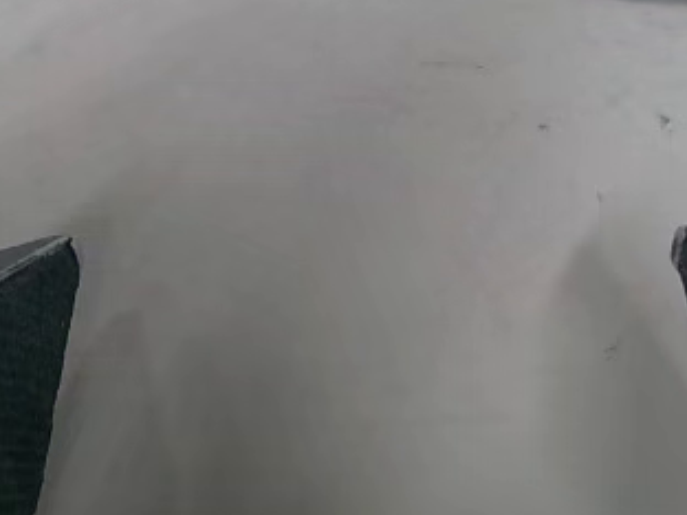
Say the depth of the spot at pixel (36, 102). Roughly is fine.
13 centimeters.

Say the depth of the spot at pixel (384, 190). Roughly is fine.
13 centimeters.

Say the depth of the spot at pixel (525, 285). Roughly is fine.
12 centimeters.

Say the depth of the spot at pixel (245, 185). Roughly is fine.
13 centimeters.

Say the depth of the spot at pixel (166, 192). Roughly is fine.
13 centimeters.

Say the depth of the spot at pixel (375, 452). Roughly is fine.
10 centimeters.

